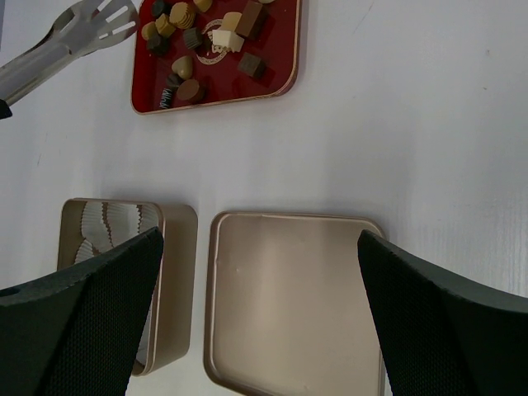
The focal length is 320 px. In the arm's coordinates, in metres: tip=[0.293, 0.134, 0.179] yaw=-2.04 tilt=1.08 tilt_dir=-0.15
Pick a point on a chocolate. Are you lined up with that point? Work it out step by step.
Chocolate: at (253, 16)
Where the gripper would land, going straight down: (355, 237)
Error right in the image ≈ -0.092 m
Error up in the image ≈ 0.232 m
Image right, in the arm's axes = (cos(yaw), sin(yaw)) = (cos(-2.04), sin(-2.04)) = (-0.452, -0.892)
Image up, in the arm's axes = (-sin(yaw), cos(yaw)) = (0.892, -0.452)
Move = error right × image right + error up × image up = -0.092 × (-0.452, -0.892) + 0.232 × (0.892, -0.452) = (0.249, -0.023) m
New position = tip + move = (0.293, 0.134) + (0.249, -0.023) = (0.542, 0.111) m
Length of the move = √(0.249² + (-0.023)²) = 0.250 m
Lined up (within 0.02 m)? 0.250 ≥ 0.02, so no
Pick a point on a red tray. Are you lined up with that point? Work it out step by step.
Red tray: at (228, 86)
Where the gripper would land, going straight down: (355, 237)
Error right in the image ≈ -0.137 m
Error up in the image ≈ 0.173 m
Image right, in the arm's axes = (cos(yaw), sin(yaw)) = (cos(-2.04), sin(-2.04)) = (-0.452, -0.892)
Image up, in the arm's axes = (-sin(yaw), cos(yaw)) = (0.892, -0.452)
Move = error right × image right + error up × image up = -0.137 × (-0.452, -0.892) + 0.173 × (0.892, -0.452) = (0.216, 0.044) m
New position = tip + move = (0.293, 0.134) + (0.216, 0.044) = (0.509, 0.178) m
Length of the move = √(0.216² + 0.044²) = 0.220 m
Lined up (within 0.02 m)? 0.220 ≥ 0.02, so no
